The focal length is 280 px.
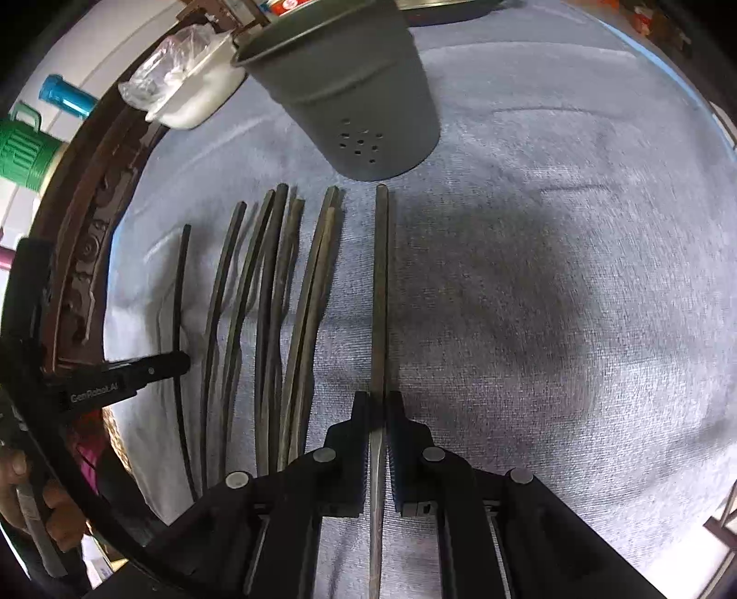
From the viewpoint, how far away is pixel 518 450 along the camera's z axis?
4.01 inches

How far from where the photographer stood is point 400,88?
92 millimetres

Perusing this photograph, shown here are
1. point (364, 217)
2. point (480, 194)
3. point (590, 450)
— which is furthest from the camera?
point (364, 217)

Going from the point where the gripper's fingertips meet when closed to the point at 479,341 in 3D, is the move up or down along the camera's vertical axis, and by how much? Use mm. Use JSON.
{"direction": "up", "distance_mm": 30}

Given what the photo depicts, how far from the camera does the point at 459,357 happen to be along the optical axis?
0.388ft

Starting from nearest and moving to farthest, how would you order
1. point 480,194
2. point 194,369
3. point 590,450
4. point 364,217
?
point 590,450, point 480,194, point 364,217, point 194,369

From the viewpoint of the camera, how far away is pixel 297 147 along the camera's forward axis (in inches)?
7.08

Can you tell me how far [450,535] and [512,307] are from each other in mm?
95

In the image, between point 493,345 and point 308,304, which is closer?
point 493,345

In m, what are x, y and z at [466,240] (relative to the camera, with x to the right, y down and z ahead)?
(0.044, -0.040, 0.125)

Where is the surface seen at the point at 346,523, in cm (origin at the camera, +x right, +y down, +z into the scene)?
(-1.4, 10.7, 12.5)

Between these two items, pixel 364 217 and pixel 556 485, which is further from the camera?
pixel 364 217

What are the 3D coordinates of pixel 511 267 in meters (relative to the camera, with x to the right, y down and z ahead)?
(0.062, -0.026, 0.115)

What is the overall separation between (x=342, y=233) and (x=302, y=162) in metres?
0.08

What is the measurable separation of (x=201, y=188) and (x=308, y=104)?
205 mm

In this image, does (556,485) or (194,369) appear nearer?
(556,485)

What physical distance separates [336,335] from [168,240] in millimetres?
241

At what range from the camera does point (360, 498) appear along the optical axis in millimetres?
65

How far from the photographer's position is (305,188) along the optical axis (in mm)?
167

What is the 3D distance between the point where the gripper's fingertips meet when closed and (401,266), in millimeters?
67

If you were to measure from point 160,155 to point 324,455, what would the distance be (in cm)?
56.6

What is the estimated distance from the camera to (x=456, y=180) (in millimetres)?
131

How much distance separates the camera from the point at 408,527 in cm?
11.3

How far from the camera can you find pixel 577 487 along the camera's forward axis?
0.09 meters

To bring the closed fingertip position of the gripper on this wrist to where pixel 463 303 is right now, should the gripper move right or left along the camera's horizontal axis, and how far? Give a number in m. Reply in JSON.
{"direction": "right", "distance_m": 0.039}

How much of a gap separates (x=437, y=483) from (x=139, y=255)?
0.40m

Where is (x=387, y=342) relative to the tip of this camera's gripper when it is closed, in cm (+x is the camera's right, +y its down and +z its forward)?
(0.6, -2.9, 0.2)
